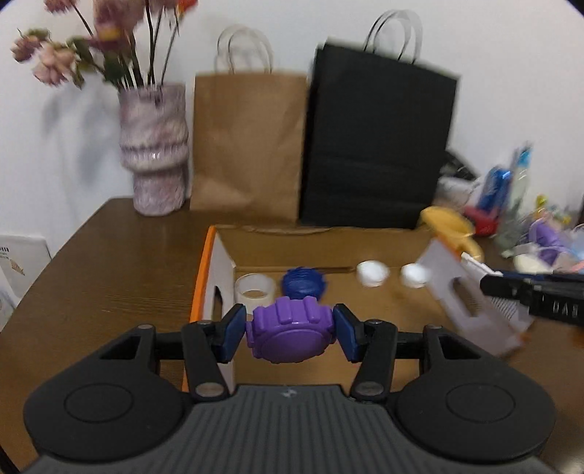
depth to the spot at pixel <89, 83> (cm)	39.9
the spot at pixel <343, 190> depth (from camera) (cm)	46.6
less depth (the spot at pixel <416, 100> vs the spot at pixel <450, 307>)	spot at pixel <450, 307>
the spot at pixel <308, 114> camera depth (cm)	43.1
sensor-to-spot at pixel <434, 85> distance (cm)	36.2
